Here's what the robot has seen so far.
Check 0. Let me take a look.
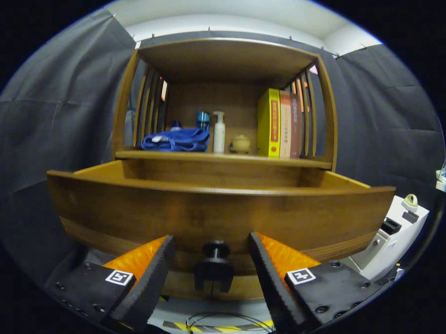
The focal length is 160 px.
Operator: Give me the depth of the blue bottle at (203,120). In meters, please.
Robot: Approx. 0.615 m
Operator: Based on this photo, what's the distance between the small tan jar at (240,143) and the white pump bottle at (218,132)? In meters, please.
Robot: Approx. 0.103 m
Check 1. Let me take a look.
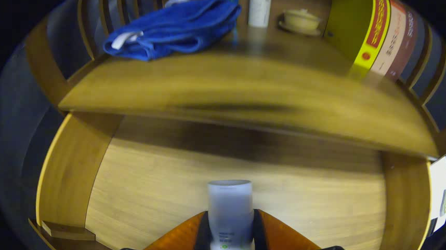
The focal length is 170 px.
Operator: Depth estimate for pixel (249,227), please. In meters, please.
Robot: Approx. 0.100 m
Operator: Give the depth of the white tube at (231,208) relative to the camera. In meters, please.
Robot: Approx. 0.103 m
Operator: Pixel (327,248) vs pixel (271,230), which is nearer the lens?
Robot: Pixel (327,248)
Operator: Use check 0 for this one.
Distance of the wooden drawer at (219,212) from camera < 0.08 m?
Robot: No
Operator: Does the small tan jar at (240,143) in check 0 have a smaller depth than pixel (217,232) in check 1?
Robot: No
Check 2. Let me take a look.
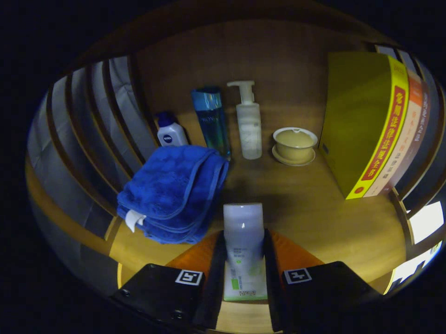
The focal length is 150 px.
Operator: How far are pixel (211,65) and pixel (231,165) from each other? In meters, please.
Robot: Approx. 0.253 m
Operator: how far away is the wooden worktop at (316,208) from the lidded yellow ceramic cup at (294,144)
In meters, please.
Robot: Approx. 0.144 m
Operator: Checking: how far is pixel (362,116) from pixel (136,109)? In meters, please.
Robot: Approx. 0.421 m
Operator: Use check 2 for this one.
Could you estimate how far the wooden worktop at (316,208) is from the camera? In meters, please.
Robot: Approx. 0.209 m
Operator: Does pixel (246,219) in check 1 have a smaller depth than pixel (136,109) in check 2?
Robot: Yes
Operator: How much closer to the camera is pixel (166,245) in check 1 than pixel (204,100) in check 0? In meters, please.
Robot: 0.605 m
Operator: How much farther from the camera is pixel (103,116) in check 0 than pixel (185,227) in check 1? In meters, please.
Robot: 0.635 m
